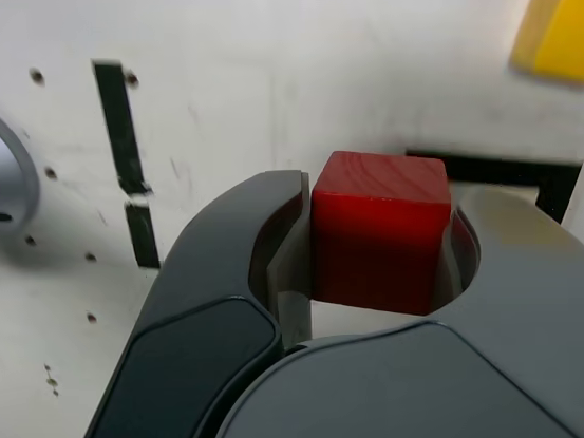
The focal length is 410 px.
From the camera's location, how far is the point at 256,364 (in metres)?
0.065

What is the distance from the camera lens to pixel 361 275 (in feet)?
0.378

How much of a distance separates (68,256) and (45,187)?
0.199ft

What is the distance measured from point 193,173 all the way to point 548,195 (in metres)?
0.218

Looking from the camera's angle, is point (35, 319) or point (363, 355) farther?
point (35, 319)

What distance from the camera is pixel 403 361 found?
0.196 feet

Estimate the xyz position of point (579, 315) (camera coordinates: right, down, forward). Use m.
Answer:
(0.046, 0.015, 0.064)

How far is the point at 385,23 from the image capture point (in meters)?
0.211

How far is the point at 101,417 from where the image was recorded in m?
0.060

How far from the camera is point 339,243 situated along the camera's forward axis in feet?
0.373

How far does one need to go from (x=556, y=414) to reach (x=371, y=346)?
0.025 metres

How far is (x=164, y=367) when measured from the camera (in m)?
0.065

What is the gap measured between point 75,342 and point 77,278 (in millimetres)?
80

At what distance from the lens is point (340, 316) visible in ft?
1.009

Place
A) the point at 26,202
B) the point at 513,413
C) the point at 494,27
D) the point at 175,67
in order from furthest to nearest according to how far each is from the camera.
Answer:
1. the point at 26,202
2. the point at 175,67
3. the point at 494,27
4. the point at 513,413

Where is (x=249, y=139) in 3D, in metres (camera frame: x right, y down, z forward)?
(-0.026, -0.049, 0.255)

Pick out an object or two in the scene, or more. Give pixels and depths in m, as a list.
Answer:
- red cube (382,230): 0.109 m

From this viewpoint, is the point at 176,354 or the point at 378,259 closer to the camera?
the point at 176,354
